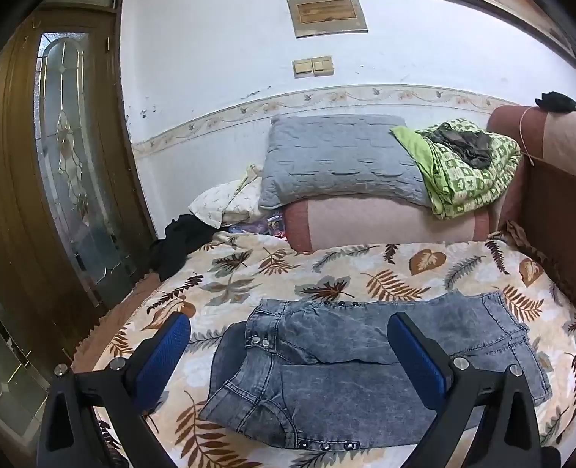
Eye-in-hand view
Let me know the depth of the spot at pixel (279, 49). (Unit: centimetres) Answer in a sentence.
Seen from the camera, the spot at pixel (279, 49) lies at a depth of 81.9 centimetres.
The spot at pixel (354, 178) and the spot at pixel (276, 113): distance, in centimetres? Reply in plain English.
Straight-line distance, the spot at pixel (354, 178) to the spot at pixel (276, 113): 50.5 centimetres.
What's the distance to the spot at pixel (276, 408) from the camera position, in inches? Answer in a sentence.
The depth of the spot at pixel (276, 408) is 10.8 inches.
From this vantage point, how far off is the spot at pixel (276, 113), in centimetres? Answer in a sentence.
The spot at pixel (276, 113) lies at roughly 95.0 centimetres from the camera.
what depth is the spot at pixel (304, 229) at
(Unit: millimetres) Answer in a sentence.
The camera is separated from the spot at pixel (304, 229) by 823 millimetres.
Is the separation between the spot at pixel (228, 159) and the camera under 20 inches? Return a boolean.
false
